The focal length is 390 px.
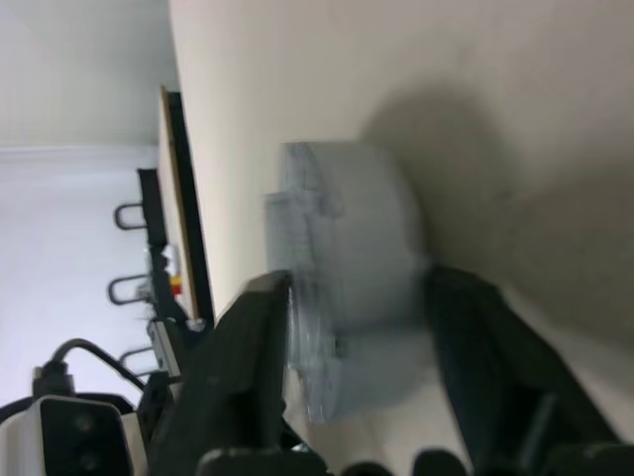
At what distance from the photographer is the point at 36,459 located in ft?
0.438

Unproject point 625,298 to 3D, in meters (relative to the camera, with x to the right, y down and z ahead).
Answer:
(0.063, 0.012, 0.077)

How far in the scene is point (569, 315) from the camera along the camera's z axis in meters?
0.086

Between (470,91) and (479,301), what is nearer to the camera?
(479,301)

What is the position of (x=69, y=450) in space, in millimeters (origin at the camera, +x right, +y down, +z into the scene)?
(-87, 76, 138)

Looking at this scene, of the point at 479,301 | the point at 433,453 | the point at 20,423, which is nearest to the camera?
the point at 433,453

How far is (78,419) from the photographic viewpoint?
0.144 metres

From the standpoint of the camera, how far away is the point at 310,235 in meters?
0.093

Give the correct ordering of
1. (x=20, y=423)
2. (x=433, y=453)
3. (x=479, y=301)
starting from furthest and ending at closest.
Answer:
(x=20, y=423) > (x=479, y=301) > (x=433, y=453)

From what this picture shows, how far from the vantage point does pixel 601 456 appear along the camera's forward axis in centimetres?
4.5

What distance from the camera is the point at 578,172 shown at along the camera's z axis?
83mm

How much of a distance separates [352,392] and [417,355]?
19 mm

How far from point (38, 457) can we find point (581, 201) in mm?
181

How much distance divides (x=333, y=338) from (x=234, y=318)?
27mm

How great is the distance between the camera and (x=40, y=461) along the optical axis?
133 millimetres

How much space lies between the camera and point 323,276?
9.1 centimetres

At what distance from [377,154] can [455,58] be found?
1.34 inches

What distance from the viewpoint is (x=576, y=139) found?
8.3 cm

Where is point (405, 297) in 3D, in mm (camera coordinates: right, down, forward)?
(22, 14, 91)

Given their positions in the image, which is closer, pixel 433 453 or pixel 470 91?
pixel 433 453

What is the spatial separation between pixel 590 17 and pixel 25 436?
0.204 metres

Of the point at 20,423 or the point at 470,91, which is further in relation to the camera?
the point at 20,423

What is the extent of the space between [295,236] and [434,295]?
0.037 m
